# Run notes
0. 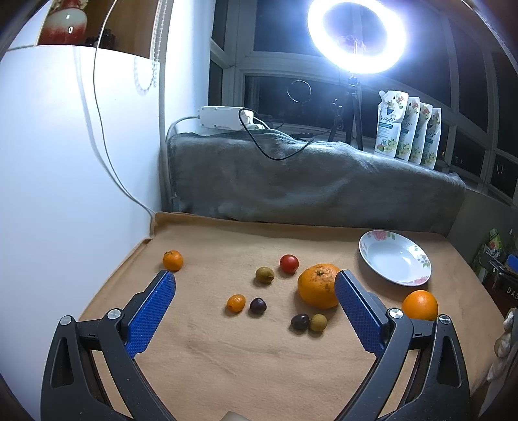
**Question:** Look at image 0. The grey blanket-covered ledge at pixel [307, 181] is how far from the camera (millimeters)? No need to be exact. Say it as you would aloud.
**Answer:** three hundred ninety millimetres

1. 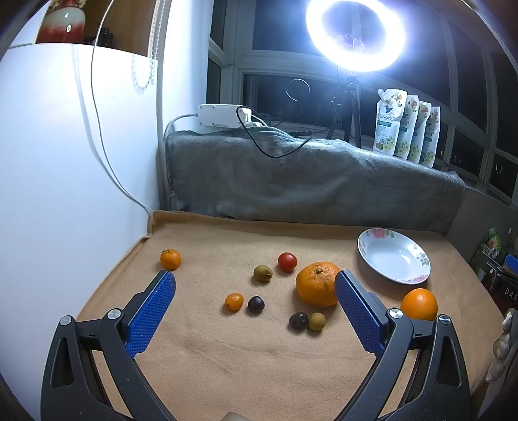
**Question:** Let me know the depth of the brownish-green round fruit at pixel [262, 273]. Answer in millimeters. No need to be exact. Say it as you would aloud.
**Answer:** three hundred two millimetres

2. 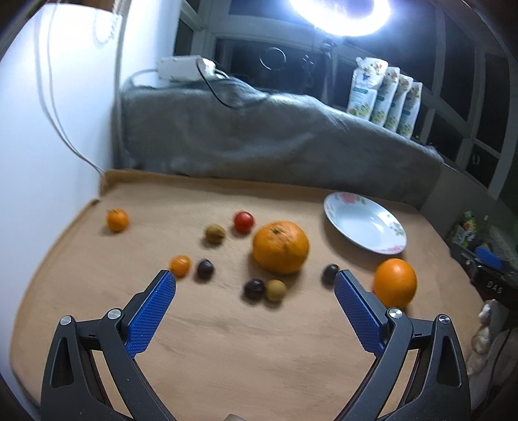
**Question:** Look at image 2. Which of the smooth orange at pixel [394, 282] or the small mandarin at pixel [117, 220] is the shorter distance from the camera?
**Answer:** the smooth orange

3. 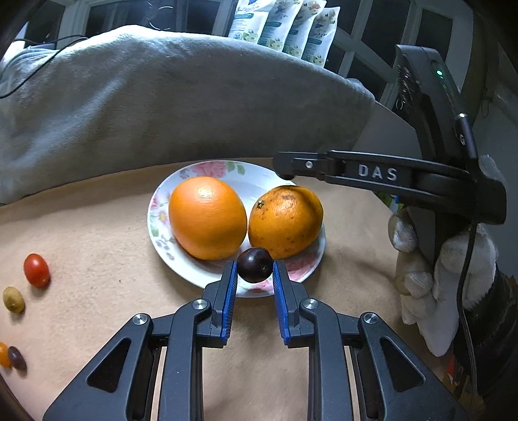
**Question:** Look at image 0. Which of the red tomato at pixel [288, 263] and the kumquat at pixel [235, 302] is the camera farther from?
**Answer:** the red tomato

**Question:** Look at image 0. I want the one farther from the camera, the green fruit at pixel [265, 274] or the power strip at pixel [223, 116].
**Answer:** the power strip

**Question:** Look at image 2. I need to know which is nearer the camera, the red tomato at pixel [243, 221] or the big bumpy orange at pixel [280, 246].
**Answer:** the big bumpy orange

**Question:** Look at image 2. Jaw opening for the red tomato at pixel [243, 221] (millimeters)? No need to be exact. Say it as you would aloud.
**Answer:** thirty-two millimetres

